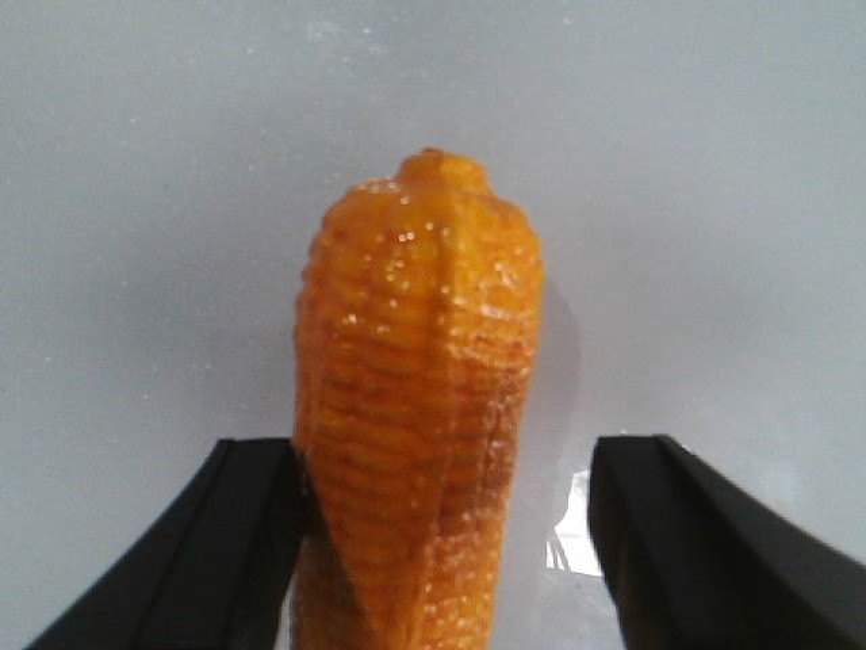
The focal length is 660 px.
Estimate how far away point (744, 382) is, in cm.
15.2
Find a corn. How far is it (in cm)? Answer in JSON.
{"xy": [412, 406], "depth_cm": 10.8}
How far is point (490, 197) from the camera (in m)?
0.121
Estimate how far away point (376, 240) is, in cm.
11.1
